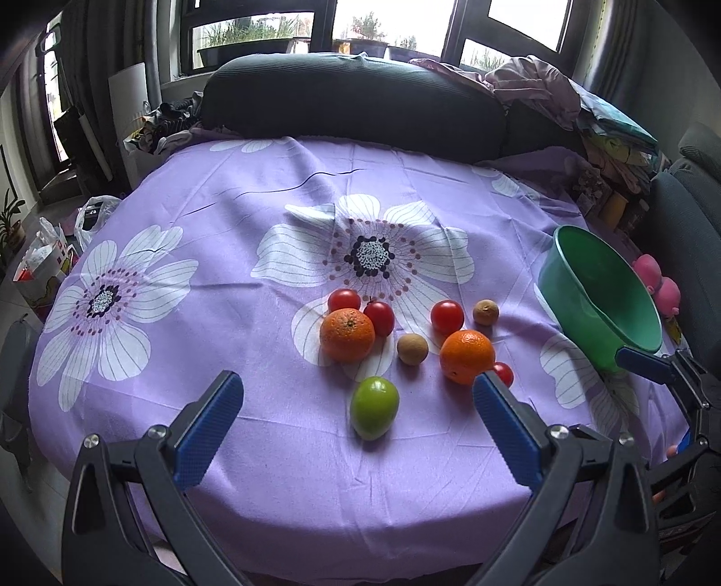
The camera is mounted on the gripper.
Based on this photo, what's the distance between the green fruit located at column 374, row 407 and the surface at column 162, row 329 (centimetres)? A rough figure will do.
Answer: 19 cm
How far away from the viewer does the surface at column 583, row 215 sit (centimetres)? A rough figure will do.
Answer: 52 cm
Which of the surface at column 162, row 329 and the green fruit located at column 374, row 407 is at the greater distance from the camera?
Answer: the surface at column 162, row 329
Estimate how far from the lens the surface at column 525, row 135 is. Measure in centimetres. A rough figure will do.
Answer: 53 cm
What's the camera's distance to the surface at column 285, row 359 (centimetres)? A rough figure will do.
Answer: 19 cm
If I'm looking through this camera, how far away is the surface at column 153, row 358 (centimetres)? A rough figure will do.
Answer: 18 cm
